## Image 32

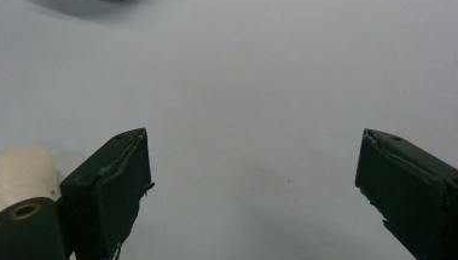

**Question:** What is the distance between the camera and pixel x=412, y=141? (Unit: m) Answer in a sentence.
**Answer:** Pixel x=412, y=141 sits about 0.179 meters away.

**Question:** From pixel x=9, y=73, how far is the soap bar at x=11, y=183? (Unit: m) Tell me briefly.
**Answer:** Approximately 0.123 meters.

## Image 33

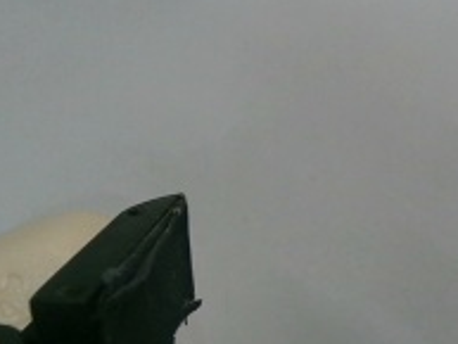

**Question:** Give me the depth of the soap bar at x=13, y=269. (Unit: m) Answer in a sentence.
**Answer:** Its depth is about 0.163 meters.

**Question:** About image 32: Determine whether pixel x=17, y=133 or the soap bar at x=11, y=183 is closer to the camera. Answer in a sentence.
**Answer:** The soap bar at x=11, y=183 is nearer the lens.

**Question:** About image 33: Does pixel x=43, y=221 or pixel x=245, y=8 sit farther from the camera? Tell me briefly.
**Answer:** Pixel x=245, y=8, I'd say.

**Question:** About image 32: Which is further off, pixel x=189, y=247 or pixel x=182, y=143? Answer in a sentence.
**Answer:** The more distant is pixel x=182, y=143.

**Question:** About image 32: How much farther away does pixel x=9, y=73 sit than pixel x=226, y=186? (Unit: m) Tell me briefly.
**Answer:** Something like 0.041 meters.

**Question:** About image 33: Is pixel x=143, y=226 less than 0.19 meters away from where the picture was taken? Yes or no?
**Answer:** Yes.

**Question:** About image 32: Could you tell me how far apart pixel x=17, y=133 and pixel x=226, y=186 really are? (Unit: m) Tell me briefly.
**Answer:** Just about 0.141 meters.

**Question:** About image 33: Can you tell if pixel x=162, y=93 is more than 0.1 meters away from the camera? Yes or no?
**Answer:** Yes.

